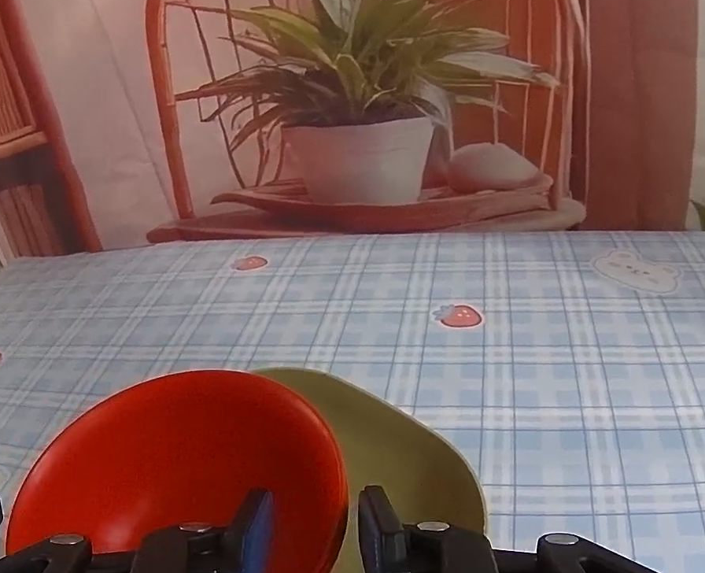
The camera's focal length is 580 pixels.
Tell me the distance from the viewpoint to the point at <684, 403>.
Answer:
270 mm
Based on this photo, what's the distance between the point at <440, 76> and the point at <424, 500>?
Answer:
417 mm
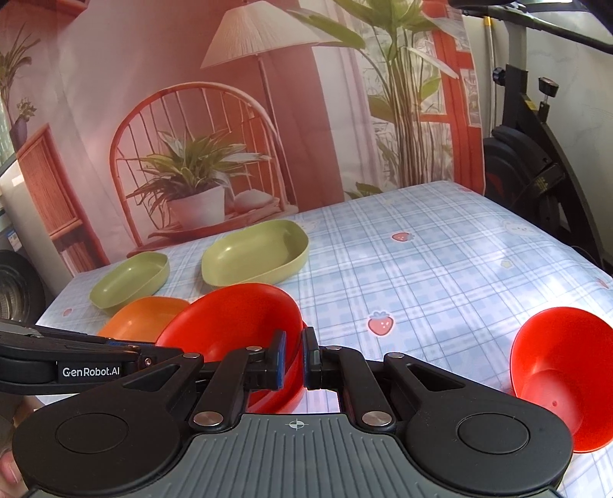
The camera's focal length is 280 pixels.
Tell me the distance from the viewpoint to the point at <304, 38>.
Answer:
438 mm
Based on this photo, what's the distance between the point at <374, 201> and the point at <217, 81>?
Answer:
399 mm
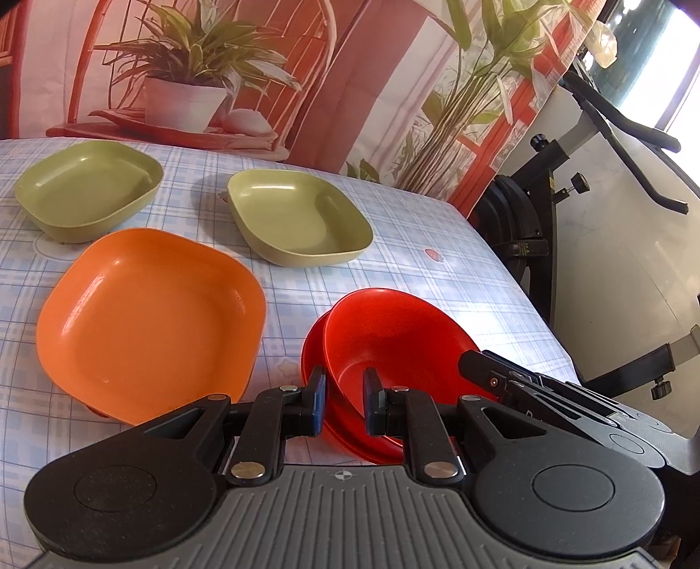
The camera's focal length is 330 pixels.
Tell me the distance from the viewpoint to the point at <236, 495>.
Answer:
51 mm
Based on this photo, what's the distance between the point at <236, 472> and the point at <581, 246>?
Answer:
1145 mm
